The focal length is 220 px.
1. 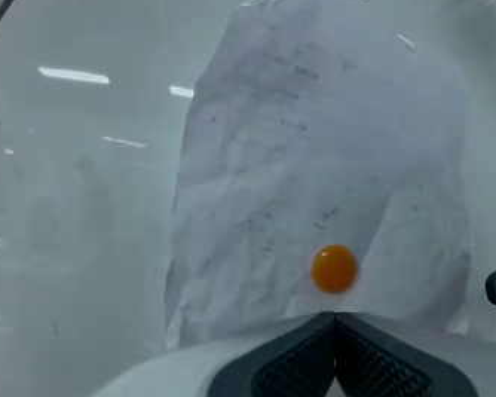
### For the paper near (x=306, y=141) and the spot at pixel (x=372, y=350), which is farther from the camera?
the paper near (x=306, y=141)

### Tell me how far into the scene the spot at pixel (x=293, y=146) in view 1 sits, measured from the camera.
132 millimetres

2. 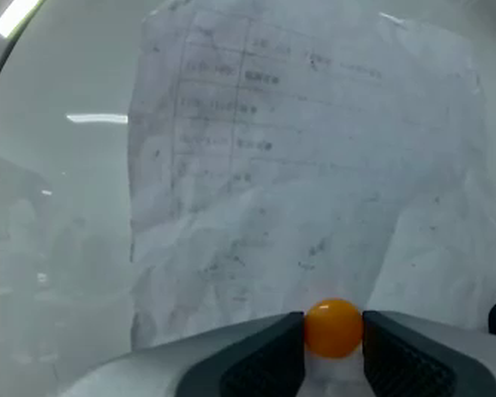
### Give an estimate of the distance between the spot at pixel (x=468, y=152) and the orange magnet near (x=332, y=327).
149 millimetres

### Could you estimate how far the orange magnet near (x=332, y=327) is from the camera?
103 millimetres

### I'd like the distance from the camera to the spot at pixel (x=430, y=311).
87 millimetres

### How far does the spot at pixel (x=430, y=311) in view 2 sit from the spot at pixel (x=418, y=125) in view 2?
113 millimetres

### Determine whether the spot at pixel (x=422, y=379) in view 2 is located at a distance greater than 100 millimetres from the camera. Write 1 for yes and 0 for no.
0

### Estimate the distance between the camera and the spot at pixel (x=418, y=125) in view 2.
105 millimetres

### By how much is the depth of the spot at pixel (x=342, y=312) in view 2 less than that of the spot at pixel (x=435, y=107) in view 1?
29 millimetres

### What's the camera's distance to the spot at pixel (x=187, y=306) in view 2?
111 millimetres

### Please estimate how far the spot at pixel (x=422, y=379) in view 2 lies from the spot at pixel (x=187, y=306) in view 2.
107 millimetres

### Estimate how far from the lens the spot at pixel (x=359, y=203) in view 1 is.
135 millimetres

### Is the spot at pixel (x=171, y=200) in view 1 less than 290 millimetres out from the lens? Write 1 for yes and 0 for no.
1

